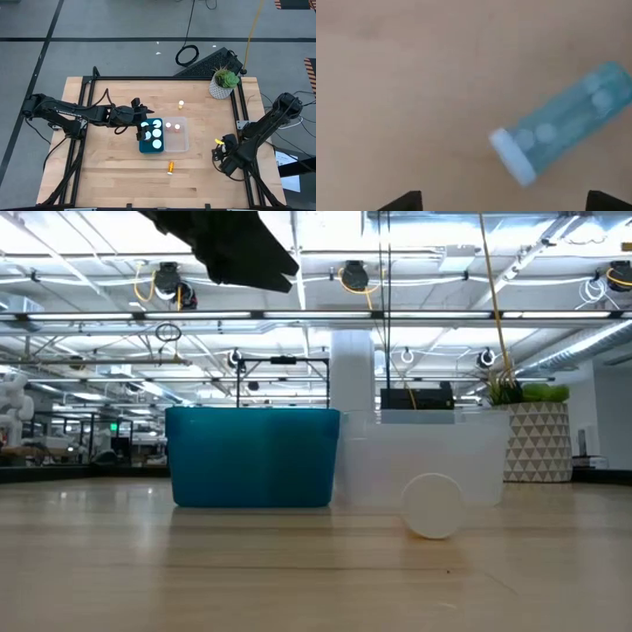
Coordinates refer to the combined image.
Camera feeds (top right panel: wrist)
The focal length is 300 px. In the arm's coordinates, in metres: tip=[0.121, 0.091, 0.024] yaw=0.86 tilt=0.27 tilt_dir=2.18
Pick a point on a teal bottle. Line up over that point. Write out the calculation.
Teal bottle: pixel (566, 120)
Where the gripper would land: (491, 180)
Gap right in the image ≈ 0.036 m
Gap up in the image ≈ 0.029 m
Image right, in the arm's axes = (cos(yaw), sin(yaw)) = (cos(0.86), sin(0.86)) = (0.652, 0.758)
Image up, in the arm's axes = (-sin(yaw), cos(yaw)) = (-0.758, 0.652)
Move = gap right × image right + gap up × image up = 0.036 × (0.652, 0.758) + 0.029 × (-0.758, 0.652) = (0.001, 0.046) m
Target = tip + move = (0.121, 0.091) + (0.001, 0.046) = (0.122, 0.137) m
Distance to move = √(0.001² + 0.046²) = 0.046 m
Lined up before the move (within 0.02 m)? 0.046 ≥ 0.02, so no
